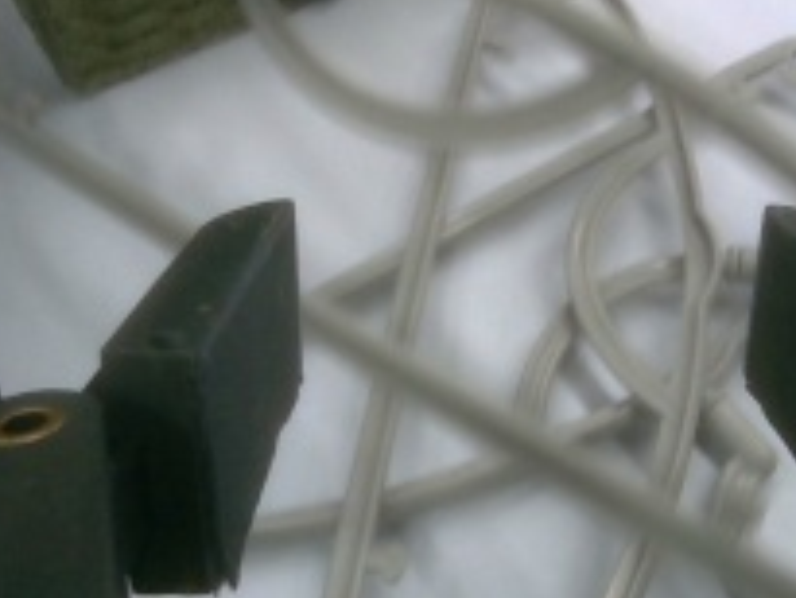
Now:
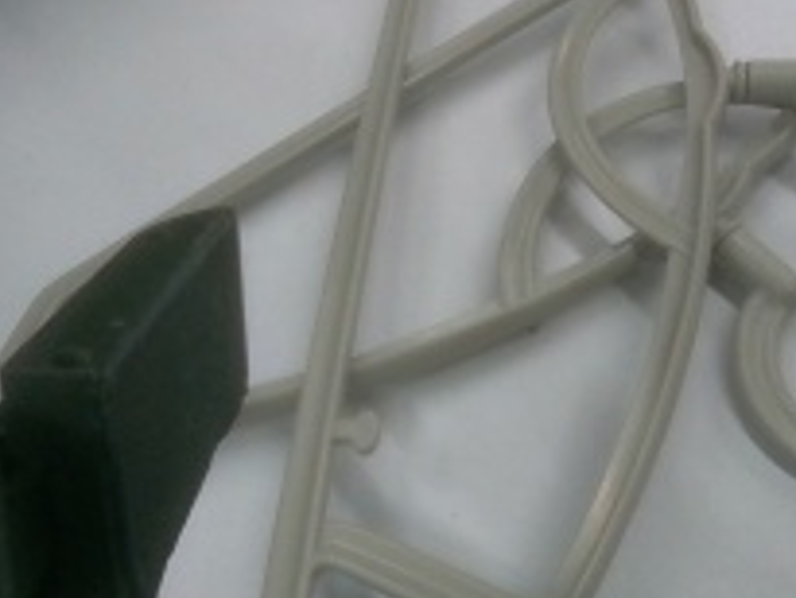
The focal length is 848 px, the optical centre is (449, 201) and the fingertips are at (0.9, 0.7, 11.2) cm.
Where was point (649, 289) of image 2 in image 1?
[644, 447]
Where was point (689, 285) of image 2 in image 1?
[678, 441]
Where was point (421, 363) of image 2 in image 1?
[444, 497]
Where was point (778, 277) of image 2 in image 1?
[755, 447]
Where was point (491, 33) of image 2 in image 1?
[520, 193]
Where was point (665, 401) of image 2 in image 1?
[658, 537]
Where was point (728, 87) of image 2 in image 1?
[722, 267]
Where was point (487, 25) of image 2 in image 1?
[517, 185]
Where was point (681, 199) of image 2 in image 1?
[675, 367]
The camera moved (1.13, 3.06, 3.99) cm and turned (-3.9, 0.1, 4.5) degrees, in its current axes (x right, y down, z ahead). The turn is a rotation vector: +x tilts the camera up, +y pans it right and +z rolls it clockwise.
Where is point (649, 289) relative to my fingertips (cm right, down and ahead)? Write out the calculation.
In image 1: (644, 447)
Lens distortion: small
Without the rotation = (644, 447) rotated by (3.9, -0.1, -4.5) degrees = (655, 370)
Parallax in y = 370 - 289 = 81 px
Pixels from centre = 370 - 201 = 169 px
Depth = (focal length · move down - pixels from centre · move ahead) / parallax = (848 · 3.06 - 169 · 3.99) / 81 = (2594.88 - 674.31) / 81 = 1920.57 / 81 = 23.7 cm
Right of the camera = (x - centre x) · depth / focal length = (649 - 449) · 23.7 / 848 = 5.6 cm
Down from the camera = (y - centre y) · depth / focal length = (289 - 201) · 23.7 / 848 = 2.5 cm
From the fingertips = (right, down, depth) - fingertips = (5.6, 2.5, 23.7) - (0.9, 0.7, 11.2) = (4.7, 1.8, 12.5) cm
Between the fingers? no
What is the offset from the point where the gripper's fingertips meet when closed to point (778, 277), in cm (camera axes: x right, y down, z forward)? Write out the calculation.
In image 1: (755, 447)
Lens distortion: small
Without the rotation = (755, 447) rotated by (3.9, -0.1, -4.5) degrees = (764, 361)
Parallax in y = 361 - 277 = 84 px
Pixels from centre = 361 - 201 = 160 px
Depth = (focal length · move down - pixels from centre · move ahead) / parallax = (848 · 3.06 - 160 · 3.99) / 84 = (2594.88 - 638.4) / 84 = 1956.48 / 84 = 23.3 cm
Right of the camera = (x - centre x) · depth / focal length = (778 - 449) · 23.3 / 848 = 9.0 cm
Down from the camera = (y - centre y) · depth / focal length = (277 - 201) · 23.3 / 848 = 2.1 cm
From the fingertips = (right, down, depth) - fingertips = (9.0, 2.1, 23.3) - (0.9, 0.7, 11.2) = (8.1, 1.4, 12.1) cm
Between the fingers? no
